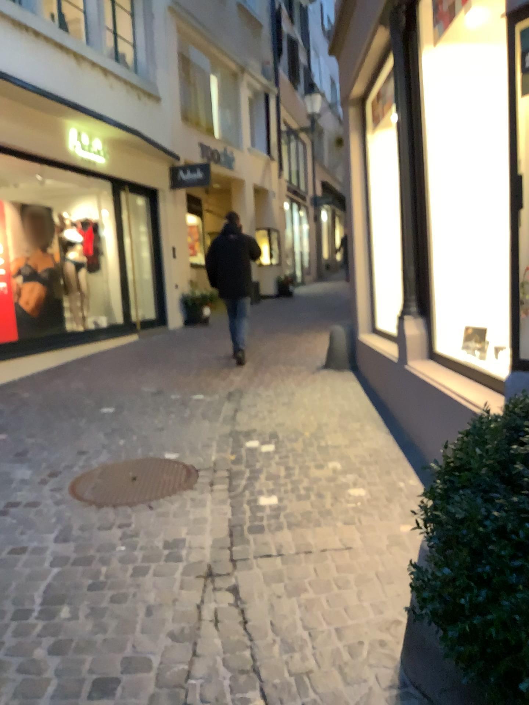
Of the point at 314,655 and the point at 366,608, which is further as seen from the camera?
the point at 366,608

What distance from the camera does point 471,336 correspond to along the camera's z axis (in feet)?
11.6

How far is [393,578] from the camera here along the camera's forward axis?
7.40 ft

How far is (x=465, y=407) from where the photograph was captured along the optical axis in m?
2.83

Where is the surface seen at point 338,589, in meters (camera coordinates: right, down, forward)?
(0.29, 0.92, 2.23)

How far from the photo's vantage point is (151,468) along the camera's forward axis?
11.9 ft

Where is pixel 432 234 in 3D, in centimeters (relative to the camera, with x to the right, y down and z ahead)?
(106, -70, 371)

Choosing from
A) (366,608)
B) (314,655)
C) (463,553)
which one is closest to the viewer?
(463,553)

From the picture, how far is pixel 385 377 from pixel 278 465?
1309mm

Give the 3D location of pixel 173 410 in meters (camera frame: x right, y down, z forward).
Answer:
(-0.74, 0.54, 4.83)

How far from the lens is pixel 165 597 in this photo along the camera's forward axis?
2.25 meters

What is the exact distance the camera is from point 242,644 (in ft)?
6.50

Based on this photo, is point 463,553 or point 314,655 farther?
point 314,655

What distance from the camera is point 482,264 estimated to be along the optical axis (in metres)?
3.64

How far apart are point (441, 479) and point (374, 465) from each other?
7.89ft

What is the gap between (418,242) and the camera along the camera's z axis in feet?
12.2

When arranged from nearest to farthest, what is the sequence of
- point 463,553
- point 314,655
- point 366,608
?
point 463,553 → point 314,655 → point 366,608

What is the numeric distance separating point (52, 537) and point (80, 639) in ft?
2.77

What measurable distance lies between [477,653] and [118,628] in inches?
59.1

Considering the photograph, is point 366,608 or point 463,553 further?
point 366,608

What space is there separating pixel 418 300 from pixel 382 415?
0.99 meters

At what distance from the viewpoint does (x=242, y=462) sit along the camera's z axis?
3.68 metres

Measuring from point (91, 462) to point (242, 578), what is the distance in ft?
5.57
